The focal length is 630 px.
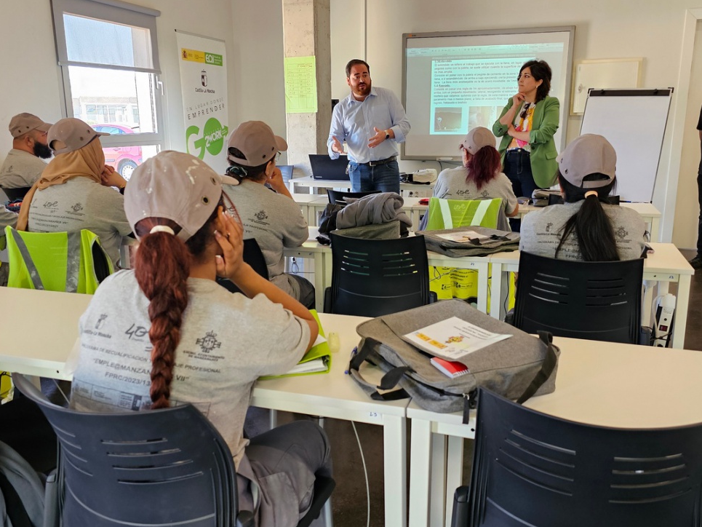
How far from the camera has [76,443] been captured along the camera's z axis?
1212mm

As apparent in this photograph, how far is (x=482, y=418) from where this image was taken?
1170 millimetres

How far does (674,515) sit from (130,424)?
0.97 meters

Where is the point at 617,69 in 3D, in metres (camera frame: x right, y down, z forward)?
(2.49, -1.81, 5.84)

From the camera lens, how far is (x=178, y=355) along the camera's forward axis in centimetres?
121

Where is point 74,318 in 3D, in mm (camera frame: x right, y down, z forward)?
(-799, 159, 1836)

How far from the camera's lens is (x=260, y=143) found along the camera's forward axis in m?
2.62

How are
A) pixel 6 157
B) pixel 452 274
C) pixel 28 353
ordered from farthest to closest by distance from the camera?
1. pixel 6 157
2. pixel 452 274
3. pixel 28 353

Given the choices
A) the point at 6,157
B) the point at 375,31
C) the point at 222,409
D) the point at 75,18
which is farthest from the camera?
the point at 375,31

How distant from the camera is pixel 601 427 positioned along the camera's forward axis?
1009mm

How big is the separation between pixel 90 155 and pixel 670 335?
2631 mm

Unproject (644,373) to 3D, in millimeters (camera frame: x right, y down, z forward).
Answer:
(670, 250, 1422)

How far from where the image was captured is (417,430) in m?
1.30

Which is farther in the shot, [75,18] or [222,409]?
[75,18]

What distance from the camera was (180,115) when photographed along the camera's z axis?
6493 mm

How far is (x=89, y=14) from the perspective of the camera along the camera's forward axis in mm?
5334

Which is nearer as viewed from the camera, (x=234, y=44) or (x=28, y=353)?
(x=28, y=353)

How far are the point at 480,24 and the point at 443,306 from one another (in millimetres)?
5331

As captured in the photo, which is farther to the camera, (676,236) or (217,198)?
(676,236)

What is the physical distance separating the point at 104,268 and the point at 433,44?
15.6 feet

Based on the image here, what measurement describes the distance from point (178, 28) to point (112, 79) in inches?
40.3

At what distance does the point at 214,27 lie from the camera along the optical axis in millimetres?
6934

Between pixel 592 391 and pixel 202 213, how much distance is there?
908mm
